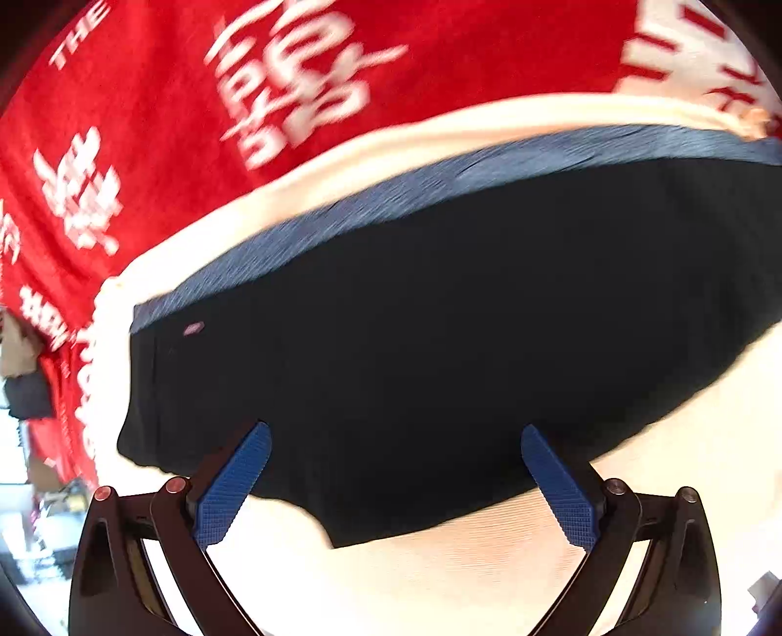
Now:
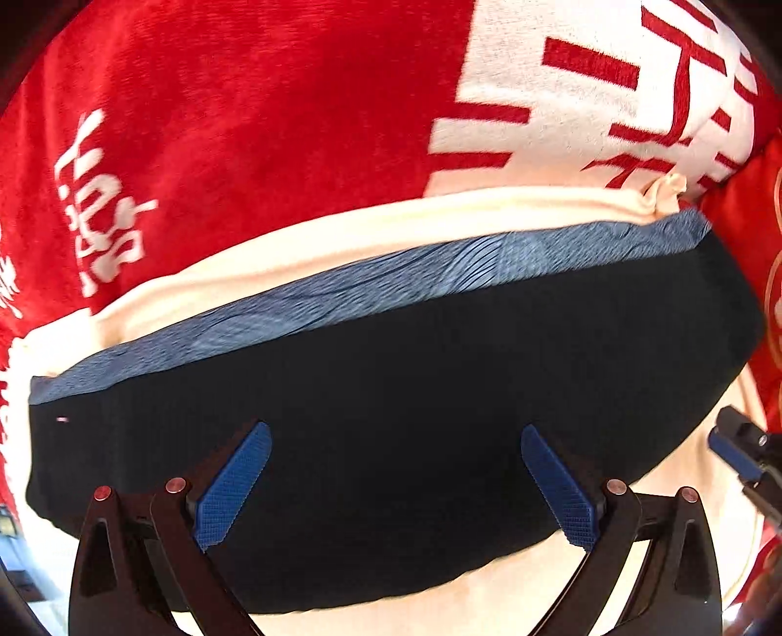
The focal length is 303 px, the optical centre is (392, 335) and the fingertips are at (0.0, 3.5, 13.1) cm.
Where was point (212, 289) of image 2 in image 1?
[445, 144]
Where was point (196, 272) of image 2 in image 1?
[433, 125]
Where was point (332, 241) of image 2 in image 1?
[564, 112]
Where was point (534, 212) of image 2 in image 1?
[681, 116]
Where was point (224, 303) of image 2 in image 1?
[470, 150]
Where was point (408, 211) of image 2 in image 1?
[612, 102]
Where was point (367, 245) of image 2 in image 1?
[587, 121]
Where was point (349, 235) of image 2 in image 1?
[573, 110]
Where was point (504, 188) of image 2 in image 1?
[664, 98]
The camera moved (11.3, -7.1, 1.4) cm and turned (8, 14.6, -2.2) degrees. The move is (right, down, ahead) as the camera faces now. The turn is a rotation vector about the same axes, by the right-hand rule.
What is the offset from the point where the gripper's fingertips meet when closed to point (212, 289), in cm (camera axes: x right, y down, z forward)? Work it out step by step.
In image 1: (445, 144)
Lens distortion: too large to triangulate
Depth ≈ 15.5 cm
Right of the camera ≈ -10.6 cm
Down from the camera ≈ -2.7 cm
Offset = (right, down, depth) − fingertips = (-10.6, -2.7, 15.5) − (0.0, 3.5, 13.1) = (-10.6, -6.2, 2.4) cm
Would the fingertips close on that exact spot? no
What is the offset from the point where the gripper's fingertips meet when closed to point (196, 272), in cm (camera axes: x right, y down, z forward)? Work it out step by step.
In image 1: (433, 125)
Lens distortion: too large to triangulate
Depth ≈ 15.6 cm
Right of the camera ≈ -12.1 cm
Down from the camera ≈ -3.9 cm
Offset = (right, down, depth) − fingertips = (-12.1, -3.9, 15.6) − (0.0, 3.5, 13.1) = (-12.1, -7.4, 2.5) cm
Would the fingertips close on that exact spot? no
